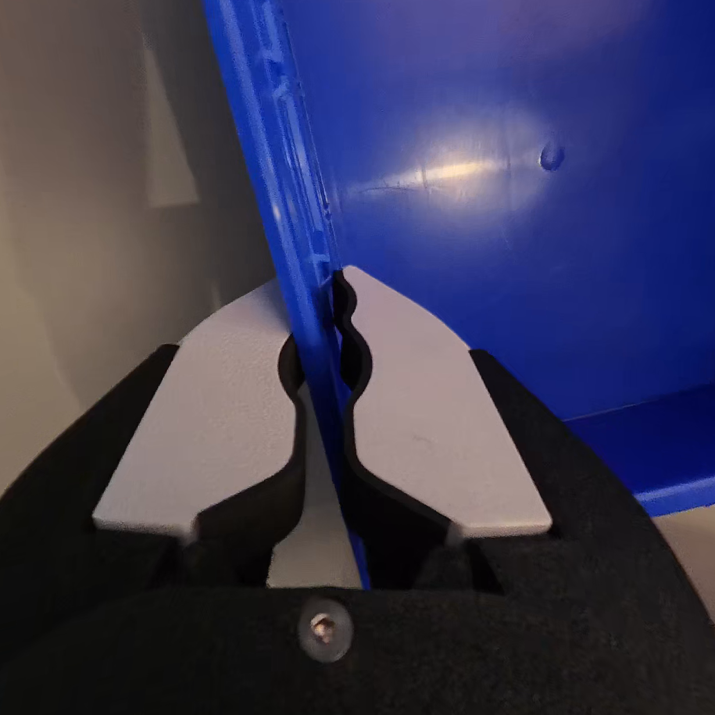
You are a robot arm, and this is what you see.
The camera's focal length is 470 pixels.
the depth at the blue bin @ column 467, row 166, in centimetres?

Around 18.1 cm

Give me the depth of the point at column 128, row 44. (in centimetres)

Around 14.7 cm

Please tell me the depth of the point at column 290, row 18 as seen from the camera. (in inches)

Around 5.8 in

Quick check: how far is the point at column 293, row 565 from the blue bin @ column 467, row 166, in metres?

Around 0.225 m

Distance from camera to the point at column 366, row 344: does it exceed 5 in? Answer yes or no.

No

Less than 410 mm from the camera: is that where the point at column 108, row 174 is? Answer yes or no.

Yes

